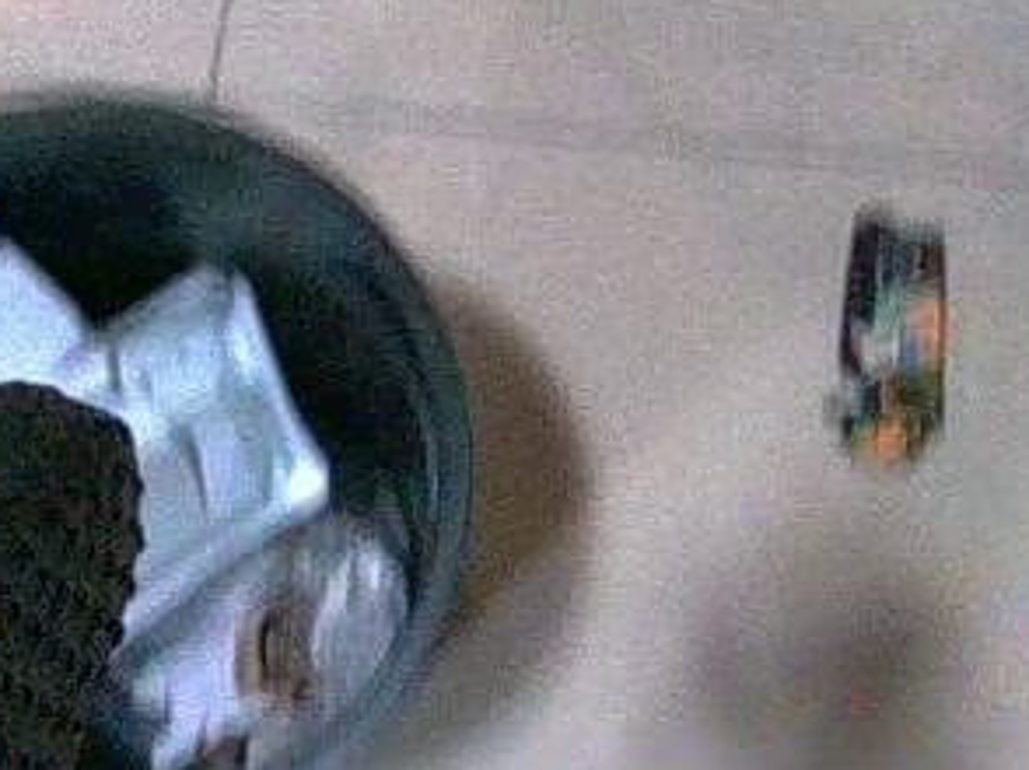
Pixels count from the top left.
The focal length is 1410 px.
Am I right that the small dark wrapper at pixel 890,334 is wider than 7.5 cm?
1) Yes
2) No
2
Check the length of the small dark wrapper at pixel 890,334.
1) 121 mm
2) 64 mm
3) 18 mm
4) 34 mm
1
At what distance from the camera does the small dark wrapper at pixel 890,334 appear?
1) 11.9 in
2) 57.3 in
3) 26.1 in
3
